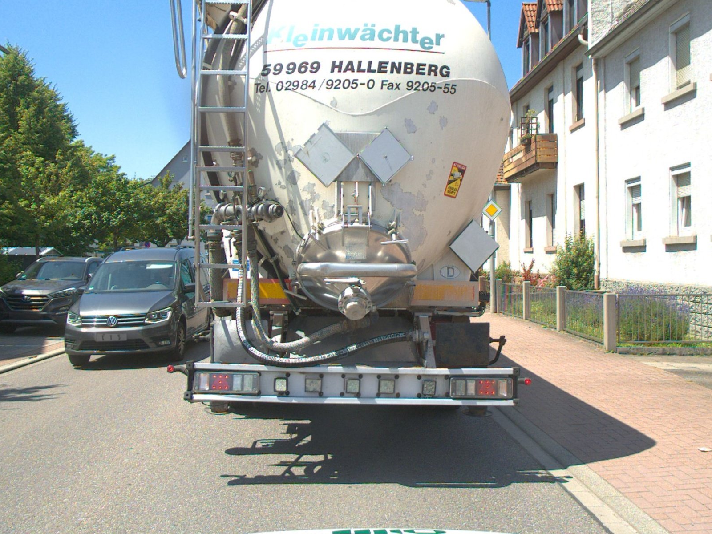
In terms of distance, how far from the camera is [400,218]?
16.7 feet

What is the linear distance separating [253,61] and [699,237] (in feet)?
39.9

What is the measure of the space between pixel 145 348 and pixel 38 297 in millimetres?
5437

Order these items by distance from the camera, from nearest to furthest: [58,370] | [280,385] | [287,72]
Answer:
[280,385] → [287,72] → [58,370]

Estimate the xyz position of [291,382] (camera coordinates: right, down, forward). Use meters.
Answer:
(-0.44, 0.76, 4.95)

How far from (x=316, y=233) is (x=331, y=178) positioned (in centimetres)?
39

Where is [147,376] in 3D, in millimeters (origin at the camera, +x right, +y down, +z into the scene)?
(-2878, 1441, 9915)

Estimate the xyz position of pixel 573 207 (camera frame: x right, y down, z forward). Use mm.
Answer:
(6662, -1755, 22085)

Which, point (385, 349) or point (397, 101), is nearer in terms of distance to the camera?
point (397, 101)

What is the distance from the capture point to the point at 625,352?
11628 millimetres

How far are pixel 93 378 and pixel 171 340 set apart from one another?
74.6 inches

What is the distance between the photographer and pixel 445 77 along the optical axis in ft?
16.8

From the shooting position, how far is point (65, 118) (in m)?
47.7

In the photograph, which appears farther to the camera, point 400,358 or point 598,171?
point 598,171

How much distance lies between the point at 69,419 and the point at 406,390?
401 centimetres

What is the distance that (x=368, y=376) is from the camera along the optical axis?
506 centimetres

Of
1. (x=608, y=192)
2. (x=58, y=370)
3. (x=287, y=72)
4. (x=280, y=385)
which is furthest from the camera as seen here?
(x=608, y=192)

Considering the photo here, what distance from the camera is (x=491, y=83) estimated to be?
5372 mm

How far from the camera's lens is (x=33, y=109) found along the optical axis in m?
41.9

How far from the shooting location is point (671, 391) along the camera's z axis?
27.0ft

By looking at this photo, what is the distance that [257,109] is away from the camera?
5.20 meters

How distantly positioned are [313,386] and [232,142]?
1.81 metres

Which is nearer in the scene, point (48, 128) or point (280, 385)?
point (280, 385)
